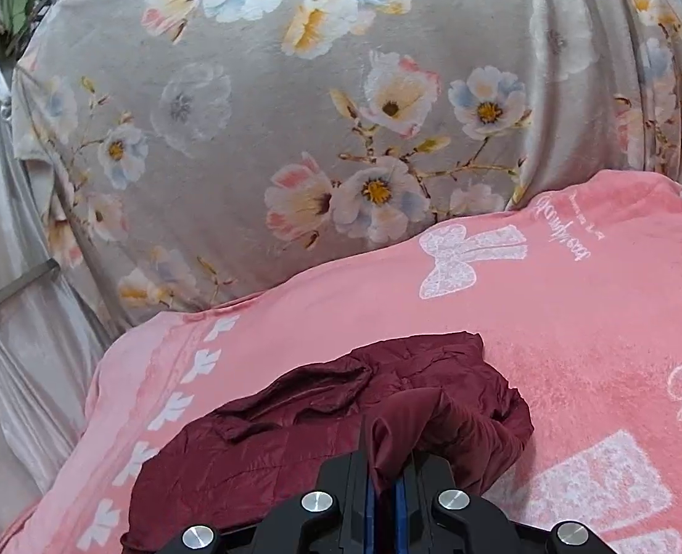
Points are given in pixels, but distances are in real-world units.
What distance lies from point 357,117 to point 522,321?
0.523 m

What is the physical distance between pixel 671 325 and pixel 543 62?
22.74 inches

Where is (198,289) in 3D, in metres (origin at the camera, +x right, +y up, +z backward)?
(-0.393, -0.026, -1.010)

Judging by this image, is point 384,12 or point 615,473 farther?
point 384,12

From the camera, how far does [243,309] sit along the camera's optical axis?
982 millimetres

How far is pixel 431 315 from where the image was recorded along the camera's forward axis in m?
0.589

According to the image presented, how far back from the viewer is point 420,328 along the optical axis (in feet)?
1.872

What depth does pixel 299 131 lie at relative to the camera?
2.505 feet

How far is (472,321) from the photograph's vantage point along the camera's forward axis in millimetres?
523

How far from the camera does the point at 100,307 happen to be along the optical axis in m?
0.949

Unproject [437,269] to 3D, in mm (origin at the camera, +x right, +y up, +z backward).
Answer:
(183, 16, -719)

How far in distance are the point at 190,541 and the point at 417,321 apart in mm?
553

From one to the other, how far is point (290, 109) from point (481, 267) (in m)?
0.490

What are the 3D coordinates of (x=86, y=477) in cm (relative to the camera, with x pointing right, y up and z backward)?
(-54.6, -37.9, -58.4)

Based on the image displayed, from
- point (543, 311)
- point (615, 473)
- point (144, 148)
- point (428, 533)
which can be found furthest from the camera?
point (144, 148)

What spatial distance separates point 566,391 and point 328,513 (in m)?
0.344

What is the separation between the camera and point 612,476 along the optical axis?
0.217 meters

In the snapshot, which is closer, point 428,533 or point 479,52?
point 428,533

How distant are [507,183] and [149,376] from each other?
0.948 metres

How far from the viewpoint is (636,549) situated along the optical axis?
0.153 meters

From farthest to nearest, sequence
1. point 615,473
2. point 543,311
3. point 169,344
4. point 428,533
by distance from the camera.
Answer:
point 169,344, point 543,311, point 615,473, point 428,533

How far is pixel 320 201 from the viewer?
84.9 cm
